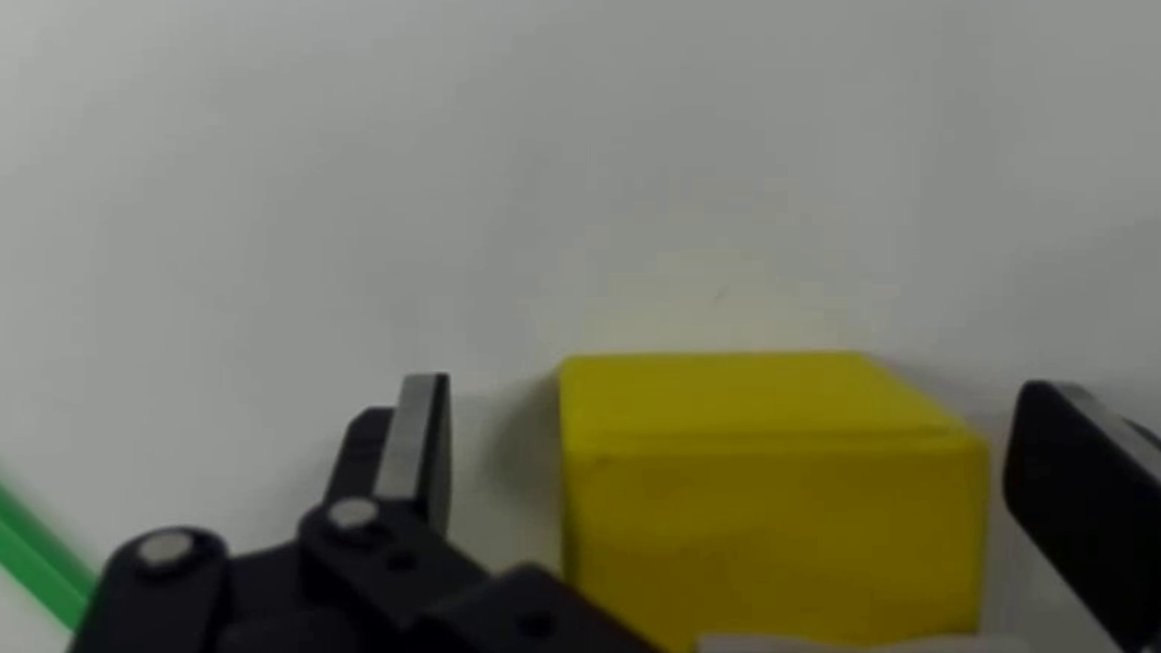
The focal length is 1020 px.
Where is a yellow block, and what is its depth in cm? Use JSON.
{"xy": [769, 531], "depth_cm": 13.1}
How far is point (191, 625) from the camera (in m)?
0.10
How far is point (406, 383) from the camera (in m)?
0.16
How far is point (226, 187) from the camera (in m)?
0.17
